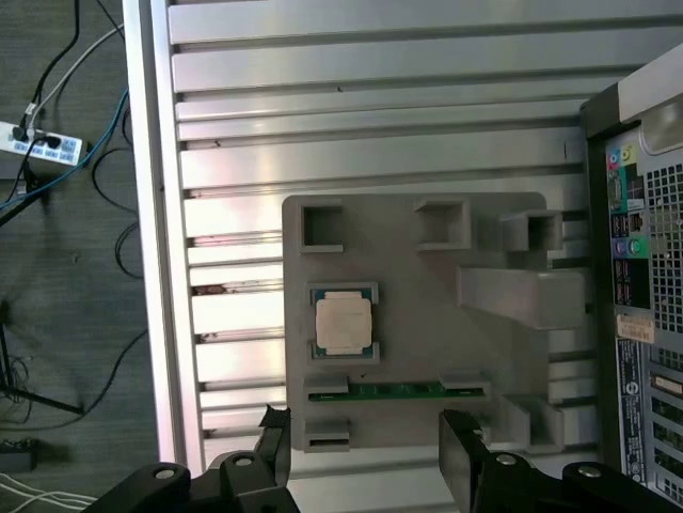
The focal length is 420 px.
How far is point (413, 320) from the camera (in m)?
0.346
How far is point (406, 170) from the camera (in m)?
0.350
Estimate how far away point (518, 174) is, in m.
0.354
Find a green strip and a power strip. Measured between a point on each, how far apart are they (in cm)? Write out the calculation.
Green strip: at (387, 390), depth ≈ 33.3 cm
Power strip: at (67, 154), depth ≈ 113.2 cm
Offset across the image ≈ 86.8 cm
Depth offset = 113.2 - 33.3 = 79.9 cm
Straight-line distance = √(offset across the image² + depth offset²) = √(86.8² + 79.9²) = 118.0 cm
